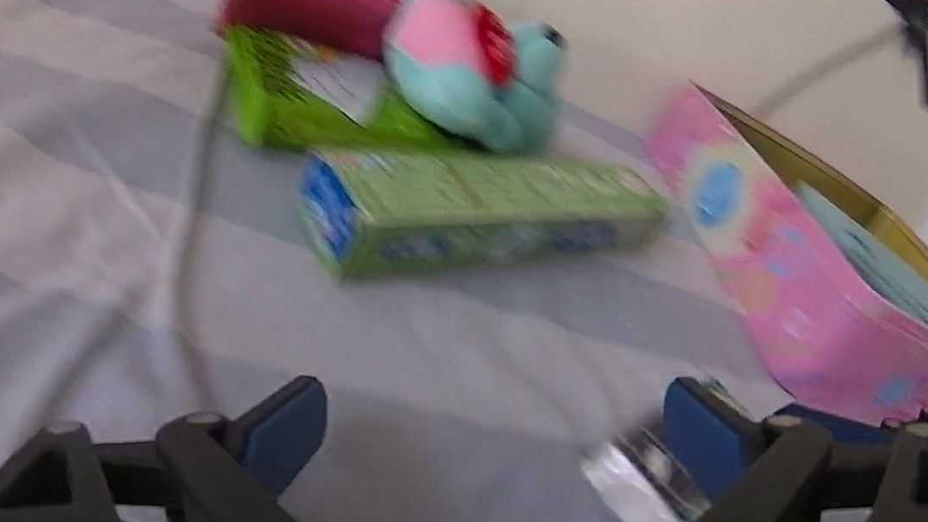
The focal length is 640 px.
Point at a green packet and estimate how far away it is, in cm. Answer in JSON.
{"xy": [373, 211], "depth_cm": 20.5}
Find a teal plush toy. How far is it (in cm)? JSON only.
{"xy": [478, 80], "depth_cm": 26.7}
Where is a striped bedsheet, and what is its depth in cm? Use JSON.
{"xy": [55, 234], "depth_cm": 16.1}
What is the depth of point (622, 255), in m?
0.333
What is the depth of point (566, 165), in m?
0.306
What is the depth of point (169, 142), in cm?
22.1
